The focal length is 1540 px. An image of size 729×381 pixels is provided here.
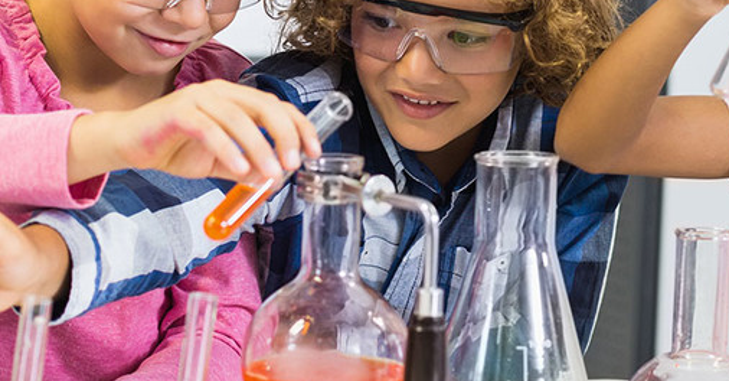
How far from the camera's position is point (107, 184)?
4.53 feet

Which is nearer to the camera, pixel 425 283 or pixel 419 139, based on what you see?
pixel 425 283

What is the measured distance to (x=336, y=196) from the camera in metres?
1.14

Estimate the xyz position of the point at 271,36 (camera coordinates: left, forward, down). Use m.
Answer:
(0.22, 3.66, -0.36)

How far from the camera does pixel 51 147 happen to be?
120 cm

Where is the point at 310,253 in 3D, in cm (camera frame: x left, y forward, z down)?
(4, 117, 5)

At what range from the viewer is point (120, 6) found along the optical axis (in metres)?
1.50

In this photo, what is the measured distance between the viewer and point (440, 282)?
1698 mm

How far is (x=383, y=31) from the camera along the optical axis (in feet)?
5.31

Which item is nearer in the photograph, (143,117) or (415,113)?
(143,117)

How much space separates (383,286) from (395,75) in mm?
235

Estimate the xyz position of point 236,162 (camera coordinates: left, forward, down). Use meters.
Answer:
(0.09, 1.09, -0.02)

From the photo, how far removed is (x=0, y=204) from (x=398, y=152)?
21.3 inches

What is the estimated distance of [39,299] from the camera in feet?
3.46

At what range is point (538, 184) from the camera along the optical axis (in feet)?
4.09

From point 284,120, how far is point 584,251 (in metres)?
0.73

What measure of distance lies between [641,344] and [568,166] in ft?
6.51

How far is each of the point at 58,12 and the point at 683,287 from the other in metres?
0.73

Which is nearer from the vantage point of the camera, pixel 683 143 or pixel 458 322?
pixel 458 322

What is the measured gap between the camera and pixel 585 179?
1.75 metres

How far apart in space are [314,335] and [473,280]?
176 mm
